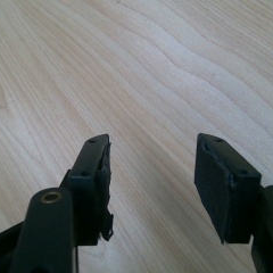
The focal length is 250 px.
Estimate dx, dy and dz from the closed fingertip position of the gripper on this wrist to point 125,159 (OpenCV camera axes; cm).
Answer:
(-1.4, 0.6, 3.7)

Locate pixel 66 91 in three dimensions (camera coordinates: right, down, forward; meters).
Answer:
(-0.048, -0.031, 0.168)

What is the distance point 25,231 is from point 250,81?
0.146 m

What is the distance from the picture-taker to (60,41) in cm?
18.0

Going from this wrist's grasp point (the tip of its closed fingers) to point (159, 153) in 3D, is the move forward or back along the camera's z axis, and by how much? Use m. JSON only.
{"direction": "forward", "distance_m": 0.036}

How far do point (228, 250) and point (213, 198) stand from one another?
0.210 feet

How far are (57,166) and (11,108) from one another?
2.22 inches

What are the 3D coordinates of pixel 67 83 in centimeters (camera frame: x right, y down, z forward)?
(-4.7, -3.6, 16.9)

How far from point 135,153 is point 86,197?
0.080m

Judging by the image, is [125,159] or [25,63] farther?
[25,63]

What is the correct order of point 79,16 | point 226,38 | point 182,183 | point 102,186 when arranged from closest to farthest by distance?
point 102,186 → point 182,183 → point 226,38 → point 79,16

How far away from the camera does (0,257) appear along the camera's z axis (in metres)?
0.060

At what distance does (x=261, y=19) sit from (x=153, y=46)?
2.86 inches

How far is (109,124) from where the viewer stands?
0.516ft

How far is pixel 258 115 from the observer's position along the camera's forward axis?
0.146 metres

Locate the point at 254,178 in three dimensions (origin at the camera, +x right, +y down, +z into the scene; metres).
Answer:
(0.033, 0.012, 0.069)

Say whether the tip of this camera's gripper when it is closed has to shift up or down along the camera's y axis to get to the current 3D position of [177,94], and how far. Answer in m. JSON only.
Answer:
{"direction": "up", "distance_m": 0.035}

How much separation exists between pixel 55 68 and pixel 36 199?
0.129m

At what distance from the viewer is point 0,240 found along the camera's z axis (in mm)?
61

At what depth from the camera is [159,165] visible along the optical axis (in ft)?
0.479

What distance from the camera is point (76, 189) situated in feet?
0.234

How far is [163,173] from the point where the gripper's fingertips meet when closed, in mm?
36

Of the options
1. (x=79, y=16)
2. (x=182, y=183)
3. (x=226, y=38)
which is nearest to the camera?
(x=182, y=183)

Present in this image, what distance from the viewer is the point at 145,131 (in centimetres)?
15.3

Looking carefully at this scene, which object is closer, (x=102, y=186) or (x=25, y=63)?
(x=102, y=186)

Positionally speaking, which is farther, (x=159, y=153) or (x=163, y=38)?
(x=163, y=38)

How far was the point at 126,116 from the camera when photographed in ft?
0.515
